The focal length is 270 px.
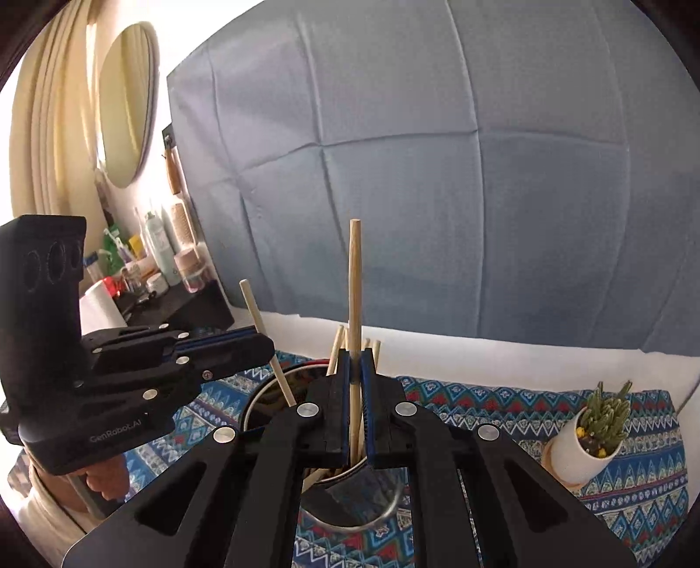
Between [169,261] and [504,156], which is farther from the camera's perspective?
[169,261]

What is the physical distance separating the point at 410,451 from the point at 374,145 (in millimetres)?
332

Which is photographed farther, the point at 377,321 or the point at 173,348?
the point at 377,321

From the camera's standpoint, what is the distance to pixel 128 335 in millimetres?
126

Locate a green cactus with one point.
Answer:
(586, 441)

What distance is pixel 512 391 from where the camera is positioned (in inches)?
11.88

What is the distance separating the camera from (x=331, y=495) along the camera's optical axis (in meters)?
0.126

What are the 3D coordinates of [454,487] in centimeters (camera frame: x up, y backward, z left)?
(-4.6, -4.7, -2.5)

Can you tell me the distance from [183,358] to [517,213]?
34.8 cm

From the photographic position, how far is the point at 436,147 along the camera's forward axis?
0.275 meters

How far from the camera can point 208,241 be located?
22.22 inches

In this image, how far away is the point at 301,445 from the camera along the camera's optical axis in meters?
0.068

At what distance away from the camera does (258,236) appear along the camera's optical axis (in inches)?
18.94

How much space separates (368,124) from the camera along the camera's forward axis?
0.293 meters

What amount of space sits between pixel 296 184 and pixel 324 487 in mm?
386

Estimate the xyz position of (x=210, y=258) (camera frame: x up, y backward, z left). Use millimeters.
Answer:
(81, -597, 340)

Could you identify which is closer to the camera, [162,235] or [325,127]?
[325,127]

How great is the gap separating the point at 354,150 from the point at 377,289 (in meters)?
0.213

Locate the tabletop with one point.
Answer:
(634,489)

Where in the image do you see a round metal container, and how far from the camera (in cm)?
[257,402], 17.9 cm
